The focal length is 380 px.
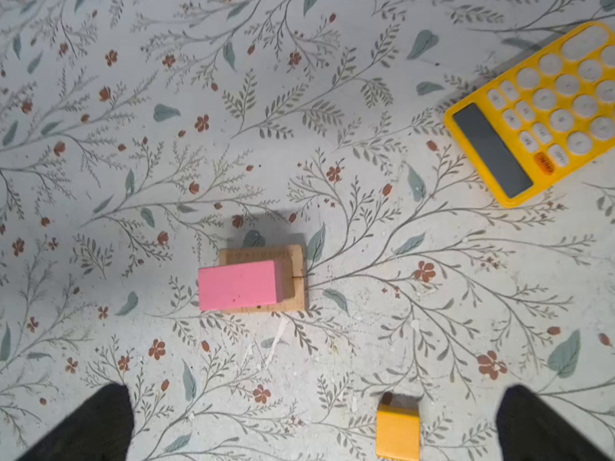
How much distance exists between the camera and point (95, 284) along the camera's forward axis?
1.248 feet

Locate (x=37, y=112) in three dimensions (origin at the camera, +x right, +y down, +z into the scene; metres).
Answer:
(-0.306, -0.127, 0.425)

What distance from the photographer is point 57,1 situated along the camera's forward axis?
43.5 centimetres

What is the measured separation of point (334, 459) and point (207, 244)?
195 mm

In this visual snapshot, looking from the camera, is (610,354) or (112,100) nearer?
(610,354)

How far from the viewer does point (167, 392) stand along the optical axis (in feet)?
1.147

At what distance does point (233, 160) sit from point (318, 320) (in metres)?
0.156

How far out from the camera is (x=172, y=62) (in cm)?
38.3

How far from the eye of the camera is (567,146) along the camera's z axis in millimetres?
267

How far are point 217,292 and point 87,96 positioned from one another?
28.3 cm

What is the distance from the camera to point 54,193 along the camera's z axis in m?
0.406

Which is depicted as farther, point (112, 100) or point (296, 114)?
point (112, 100)

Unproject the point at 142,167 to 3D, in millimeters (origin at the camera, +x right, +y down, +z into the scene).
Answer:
(-166, -61, 380)

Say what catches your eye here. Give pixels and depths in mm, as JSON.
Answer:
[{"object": "yellow calculator", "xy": [557, 115], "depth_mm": 269}]

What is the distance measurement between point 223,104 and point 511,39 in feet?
0.864

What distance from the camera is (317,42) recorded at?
343 millimetres

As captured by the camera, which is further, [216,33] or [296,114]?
[216,33]

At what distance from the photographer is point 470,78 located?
0.994 feet
